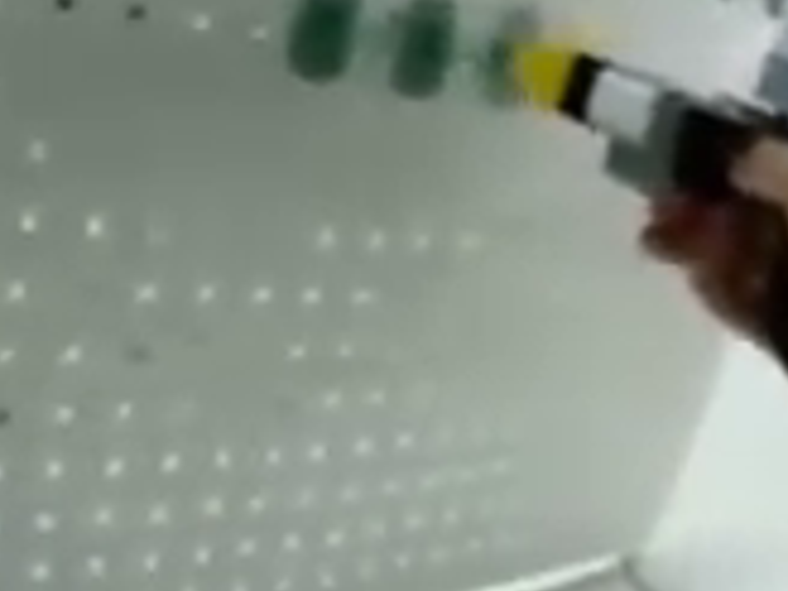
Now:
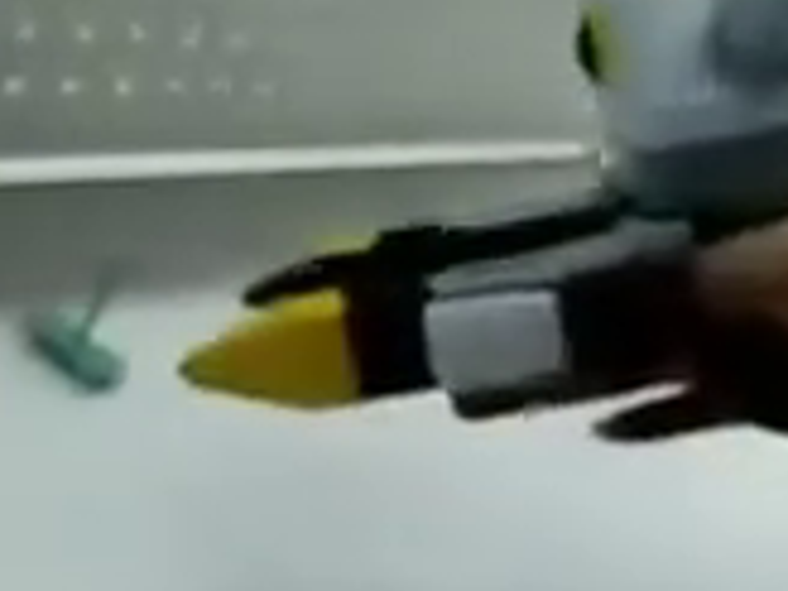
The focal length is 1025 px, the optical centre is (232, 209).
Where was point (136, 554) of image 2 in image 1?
out of view
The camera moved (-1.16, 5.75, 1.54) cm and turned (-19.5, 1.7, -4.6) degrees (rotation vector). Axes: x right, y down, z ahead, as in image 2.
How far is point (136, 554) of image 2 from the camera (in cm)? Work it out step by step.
Same point in image 1: out of view, so can't triangulate
Estimated depth ≈ 31.8 cm
